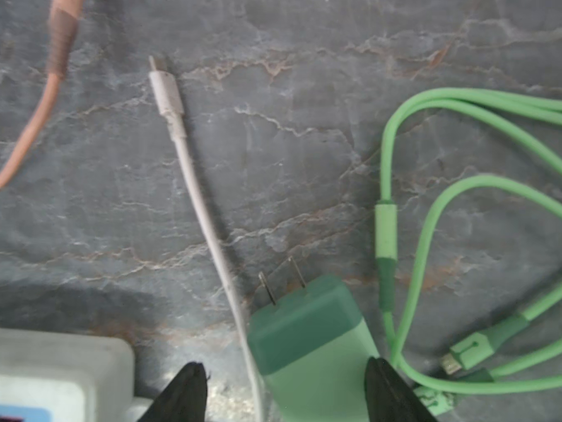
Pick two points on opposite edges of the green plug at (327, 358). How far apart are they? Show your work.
Physical span ≈ 4.0 cm
Opposite edges: (269, 389), (371, 336)
Apparent span = sqrt((371 - 269)^2 + (389 - 336)^2) = 115 px
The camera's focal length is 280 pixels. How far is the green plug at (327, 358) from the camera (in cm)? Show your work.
Depth = focal length * physical span / apparent span = 280 * 4.0 / 115 = 9.7 cm
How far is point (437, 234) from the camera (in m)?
0.12
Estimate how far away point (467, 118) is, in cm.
11.9
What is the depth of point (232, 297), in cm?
12.3
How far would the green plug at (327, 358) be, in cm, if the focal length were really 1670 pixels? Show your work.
Depth = focal length * physical span / apparent span = 1670 * 4.0 / 115 = 58.1 cm
